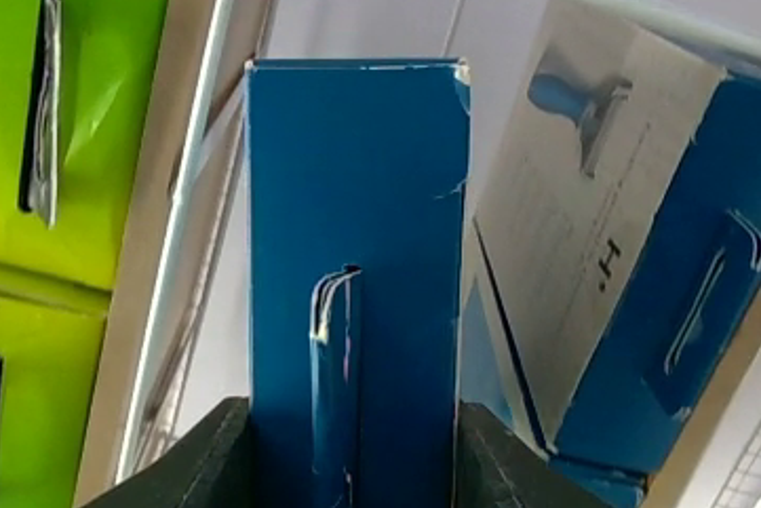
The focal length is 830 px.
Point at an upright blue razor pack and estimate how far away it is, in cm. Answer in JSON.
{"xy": [359, 285], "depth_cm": 12.4}
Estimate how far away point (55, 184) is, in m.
0.205
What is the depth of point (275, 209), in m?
0.124
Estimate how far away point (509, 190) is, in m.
0.348
